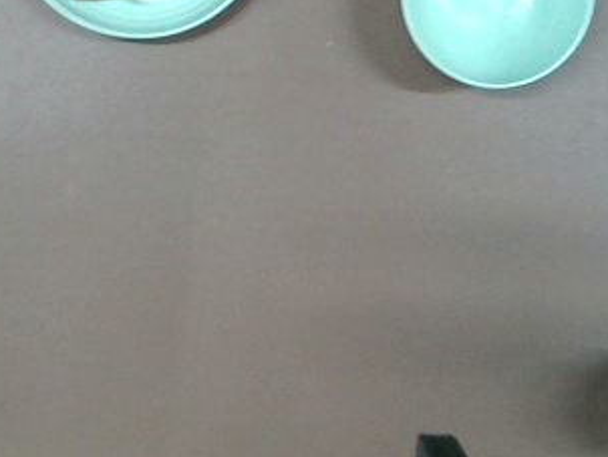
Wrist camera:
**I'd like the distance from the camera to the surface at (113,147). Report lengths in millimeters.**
595 mm

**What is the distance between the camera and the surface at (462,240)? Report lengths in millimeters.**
627 mm

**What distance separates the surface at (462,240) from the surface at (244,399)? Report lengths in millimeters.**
213 mm

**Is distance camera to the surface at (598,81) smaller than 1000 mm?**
yes

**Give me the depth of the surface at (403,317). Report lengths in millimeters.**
631 mm

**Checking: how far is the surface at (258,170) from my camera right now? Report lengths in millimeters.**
607 mm

